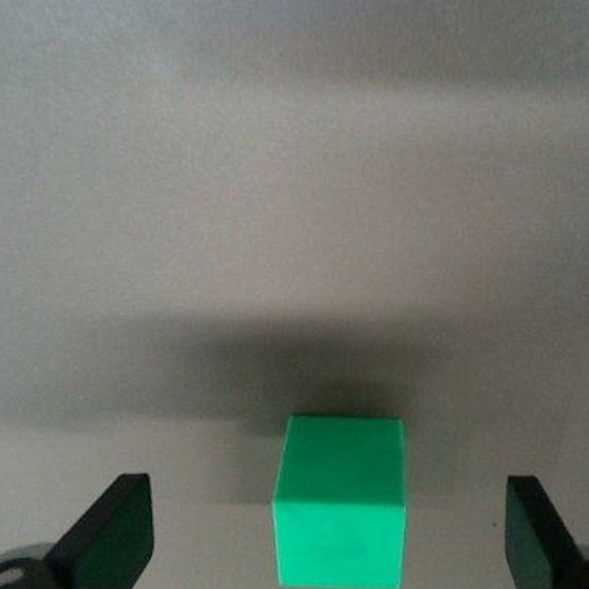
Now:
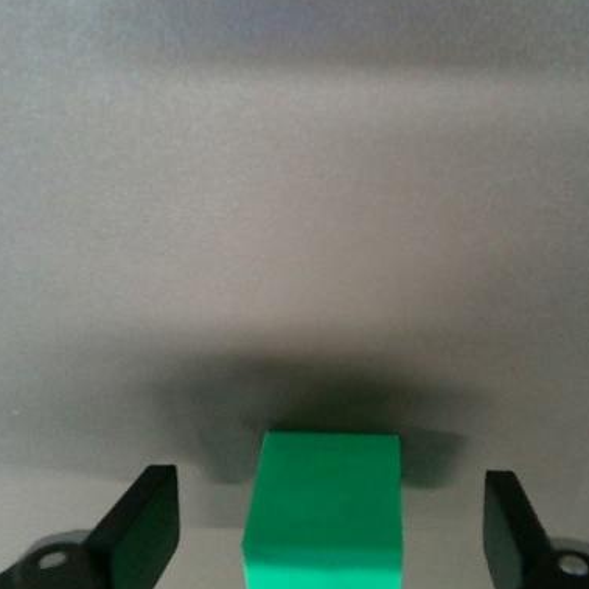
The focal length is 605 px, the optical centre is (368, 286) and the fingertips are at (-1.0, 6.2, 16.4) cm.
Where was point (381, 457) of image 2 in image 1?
[388, 436]
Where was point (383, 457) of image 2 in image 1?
[389, 436]
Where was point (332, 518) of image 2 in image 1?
[345, 477]
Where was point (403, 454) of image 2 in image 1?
[406, 427]
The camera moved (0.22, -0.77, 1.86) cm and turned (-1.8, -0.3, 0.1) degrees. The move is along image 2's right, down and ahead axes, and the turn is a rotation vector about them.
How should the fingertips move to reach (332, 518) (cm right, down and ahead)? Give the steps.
Match in image 1: (345, 477)
Lens distortion: small
With the camera's turn undone = (345, 477) rotated by (1.8, 0.3, -0.1) degrees = (349, 456)
Shift in y = 456 - 518 = -62 px
Pixels from centre = 456 - 286 = 170 px
Depth = (focal length * move down - pixels from centre * move ahead) / shift = (605 * (-0.77) - 170 * 1.86) / (-62) = (-465.85 - 316.2) / (-62) = -782.05 / (-62) = 12.6 cm
Right of the camera = (x - centre x) * depth / focal length = (332 - 368) * 12.6 / 605 = -0.7 cm
Down from the camera = (y - centre y) * depth / focal length = (518 - 286) * 12.6 / 605 = 4.8 cm
Offset = (right, down, depth) - fingertips = (-0.7, 4.8, 12.6) - (-1.0, 6.2, 16.4) = (0.3, -1.4, -3.8) cm
Between the fingers? maybe
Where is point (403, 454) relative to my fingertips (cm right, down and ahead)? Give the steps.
Match in image 1: (406, 427)
Lens distortion: small
With the camera's turn undone = (406, 427) rotated by (1.8, 0.3, -0.1) degrees = (409, 407)
Shift in y = 407 - 454 = -47 px
Pixels from centre = 407 - 286 = 121 px
Depth = (focal length * move down - pixels from centre * move ahead) / shift = (605 * (-0.77) - 121 * 1.86) / (-47) = (-465.85 - 225.06) / (-47) = -690.91 / (-47) = 14.7 cm
Right of the camera = (x - centre x) * depth / focal length = (403 - 368) * 14.7 / 605 = 0.9 cm
Down from the camera = (y - centre y) * depth / focal length = (454 - 286) * 14.7 / 605 = 4.1 cm
Offset = (right, down, depth) - fingertips = (0.9, 4.1, 14.7) - (-1.0, 6.2, 16.4) = (1.9, -2.1, -1.7) cm
Between the fingers? no
